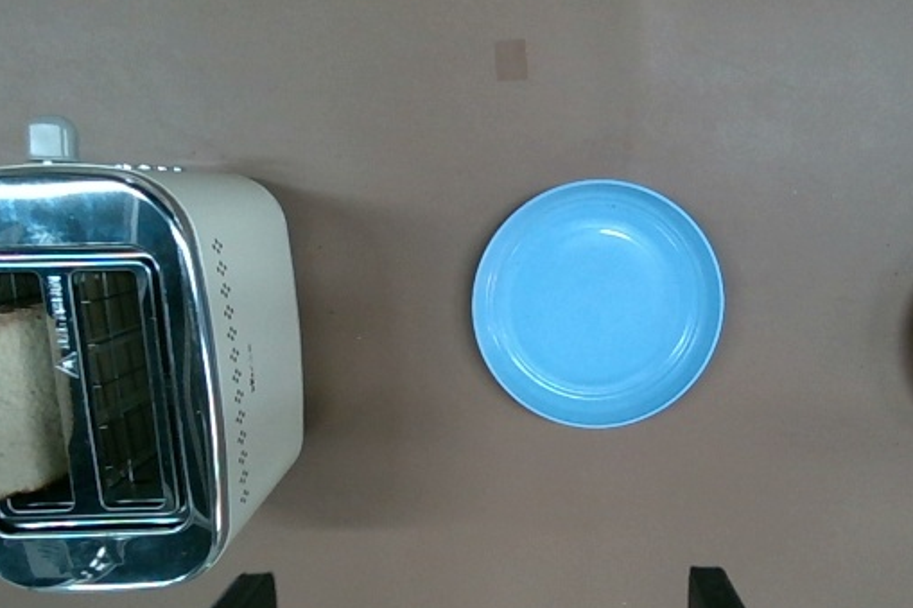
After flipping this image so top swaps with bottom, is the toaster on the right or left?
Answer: Left
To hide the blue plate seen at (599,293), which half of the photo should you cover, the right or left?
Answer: Right
